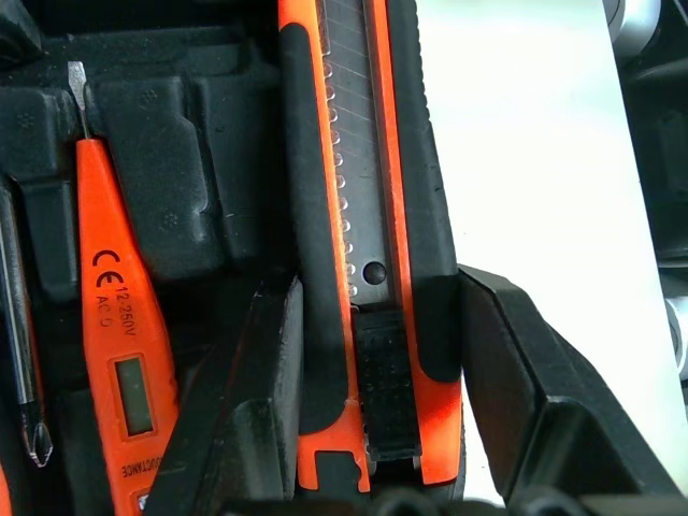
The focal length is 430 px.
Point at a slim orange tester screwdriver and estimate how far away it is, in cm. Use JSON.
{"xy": [130, 364], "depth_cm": 9.3}
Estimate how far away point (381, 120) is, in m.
0.10
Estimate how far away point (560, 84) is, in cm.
13.8
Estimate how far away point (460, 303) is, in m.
0.10
